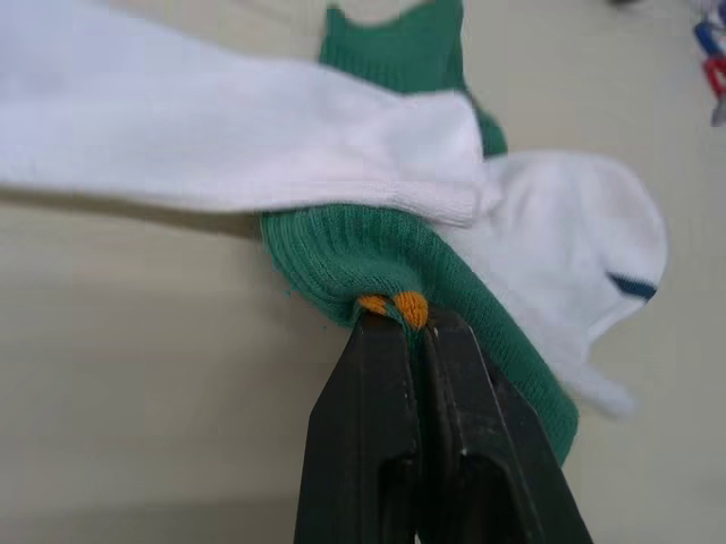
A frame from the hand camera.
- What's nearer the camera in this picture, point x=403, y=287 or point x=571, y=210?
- Point x=403, y=287 is nearer.
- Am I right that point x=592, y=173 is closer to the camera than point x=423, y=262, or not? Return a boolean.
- False
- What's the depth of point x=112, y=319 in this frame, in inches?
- It's 4 inches away.
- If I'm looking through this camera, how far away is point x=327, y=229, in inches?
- Around 4 inches.
